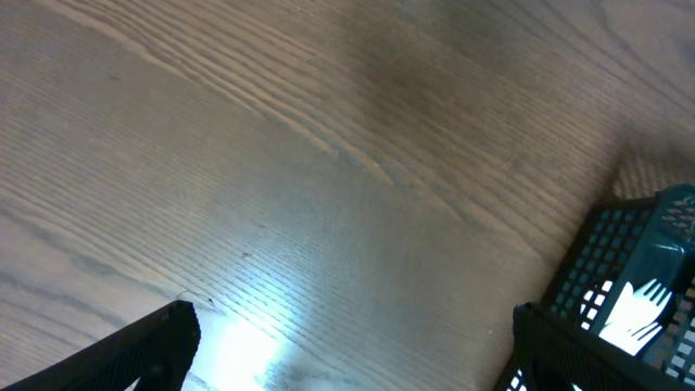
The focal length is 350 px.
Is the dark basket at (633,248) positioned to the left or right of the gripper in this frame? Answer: right
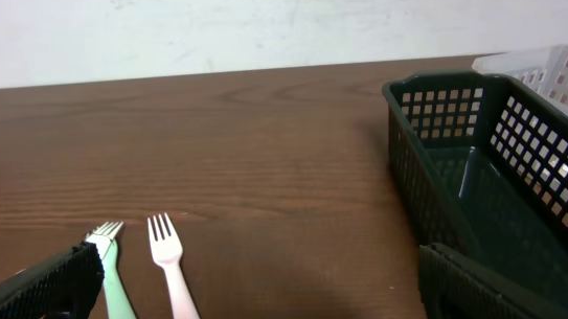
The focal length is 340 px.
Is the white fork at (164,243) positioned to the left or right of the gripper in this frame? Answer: left
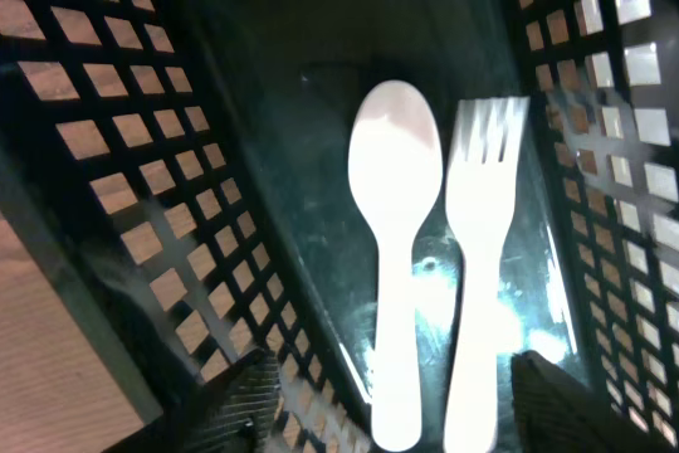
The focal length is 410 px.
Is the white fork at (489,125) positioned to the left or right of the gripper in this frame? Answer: right
